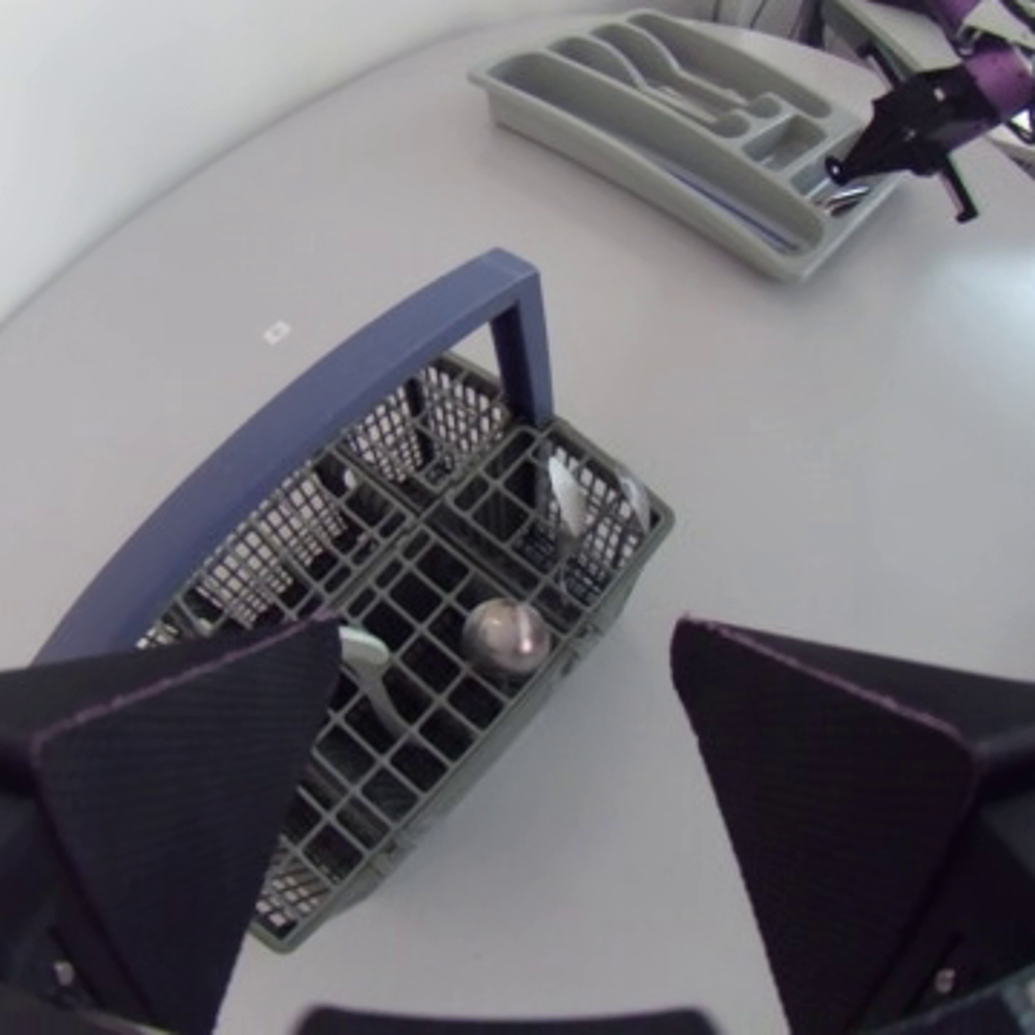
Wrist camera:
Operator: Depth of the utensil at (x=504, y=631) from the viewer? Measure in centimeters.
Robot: 19.9 cm from the camera.
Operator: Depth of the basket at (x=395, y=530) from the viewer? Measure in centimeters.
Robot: 24.1 cm from the camera.
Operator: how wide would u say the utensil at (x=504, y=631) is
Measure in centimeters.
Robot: About 2.8 cm, judging by the image.
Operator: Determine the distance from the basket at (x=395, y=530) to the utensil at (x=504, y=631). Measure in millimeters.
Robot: Just about 65 mm.
